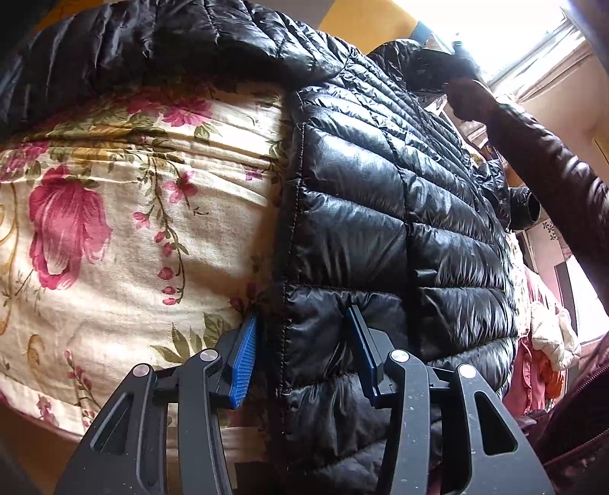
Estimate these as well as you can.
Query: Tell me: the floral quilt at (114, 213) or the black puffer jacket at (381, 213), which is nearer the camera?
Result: The floral quilt.
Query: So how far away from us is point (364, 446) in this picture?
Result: Approx. 3.7 inches.
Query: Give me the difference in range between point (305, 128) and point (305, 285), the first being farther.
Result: Approx. 0.9 inches.
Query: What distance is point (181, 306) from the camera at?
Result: Approx. 3.9 inches.
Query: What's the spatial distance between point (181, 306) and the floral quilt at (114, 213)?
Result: Approx. 2.3 inches.
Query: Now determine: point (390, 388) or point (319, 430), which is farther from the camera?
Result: Point (319, 430).
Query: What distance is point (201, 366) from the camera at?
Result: Approx. 2.8 inches.
